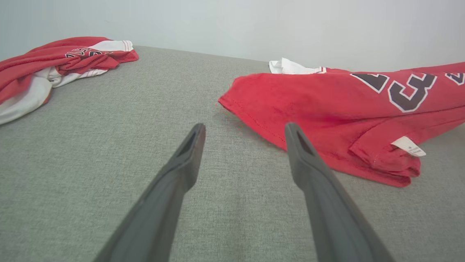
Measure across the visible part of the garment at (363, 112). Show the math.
Actual size: about 13.1 cm
Endpoints: (361, 72), (368, 178)
Size in pixels = sqrt((368 - 361)^2 + (178 - 72)^2) = 106 px
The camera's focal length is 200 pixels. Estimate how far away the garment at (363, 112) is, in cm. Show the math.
Distance = focal length * actual size / size in pixels = 200 * 13.1 / 106 = 24.7 cm
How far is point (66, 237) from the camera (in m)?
0.140
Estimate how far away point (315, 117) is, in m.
0.241
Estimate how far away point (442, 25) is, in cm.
61.7
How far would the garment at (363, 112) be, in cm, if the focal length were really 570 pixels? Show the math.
Distance = focal length * actual size / size in pixels = 570 * 13.1 / 106 = 70.4 cm
